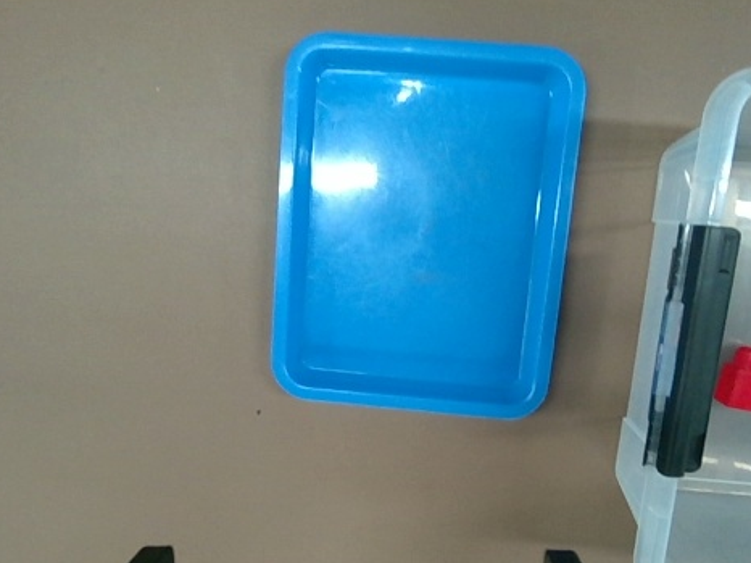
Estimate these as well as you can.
Query: What horizontal direction, left or right, takes the red block at (742, 387) to the blue tray at (427, 173) in this picture?
Result: Left
Query: Is the blue tray at (427, 173) too broad to fit between fingers with a 0.5 m opening? Return a boolean.
Result: False
Query: The red block at (742, 387) stays where it is. Does the blue tray at (427, 173) need to move up or down in the image to get there?
Result: Down
